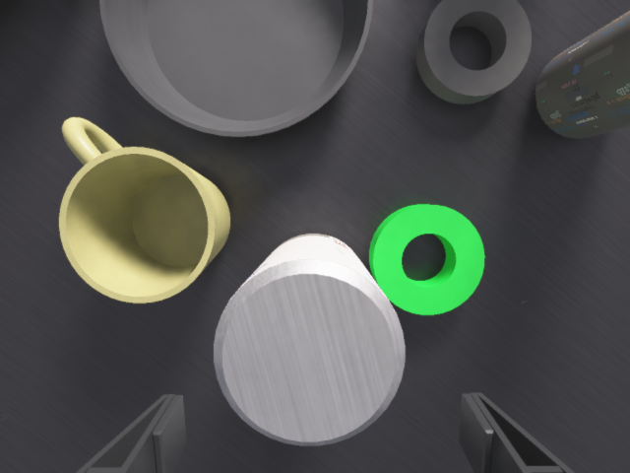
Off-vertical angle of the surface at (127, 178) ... 6 degrees
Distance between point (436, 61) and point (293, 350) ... 18.0 cm
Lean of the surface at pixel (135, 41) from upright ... 27 degrees
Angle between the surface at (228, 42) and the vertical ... 90 degrees
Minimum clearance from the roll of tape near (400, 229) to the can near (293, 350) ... 0.5 cm
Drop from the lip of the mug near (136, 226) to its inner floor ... 5.5 cm
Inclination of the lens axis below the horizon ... 85 degrees
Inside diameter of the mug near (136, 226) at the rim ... 6.8 cm
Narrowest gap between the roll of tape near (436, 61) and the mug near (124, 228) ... 13.9 cm
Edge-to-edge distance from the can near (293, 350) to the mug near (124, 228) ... 2.2 cm
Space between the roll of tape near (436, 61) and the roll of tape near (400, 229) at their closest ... 6.4 cm
